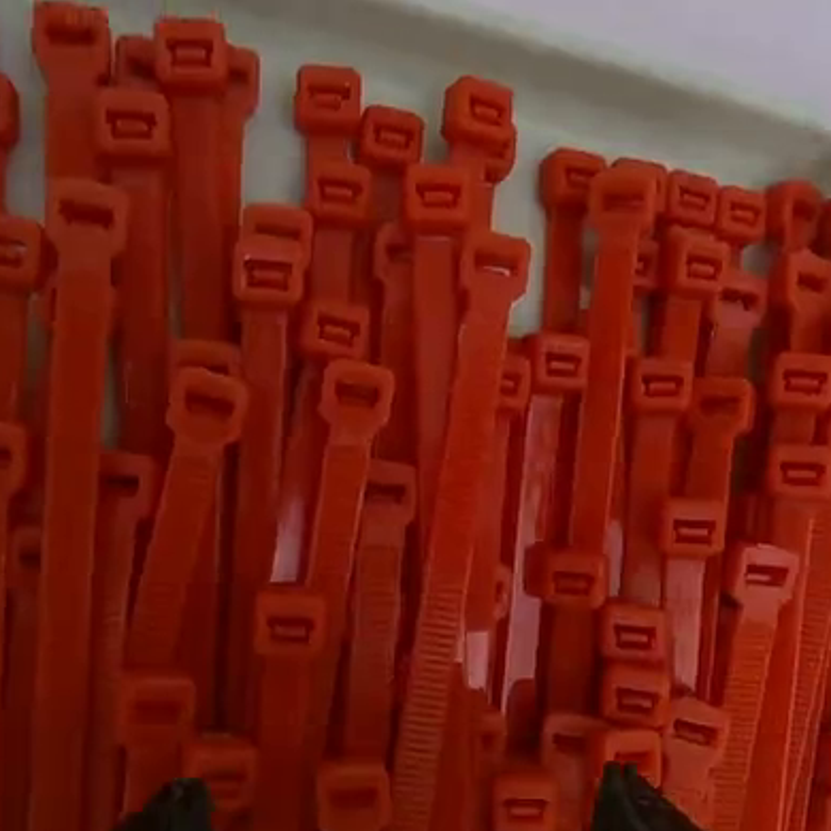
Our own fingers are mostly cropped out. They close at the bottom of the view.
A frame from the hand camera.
- lateral gap from the fingertips to the strap at pixel (133, 116) (cm; count right as positive): -3.4
- fingertip plane to the strap at pixel (133, 116) (cm): 4.6
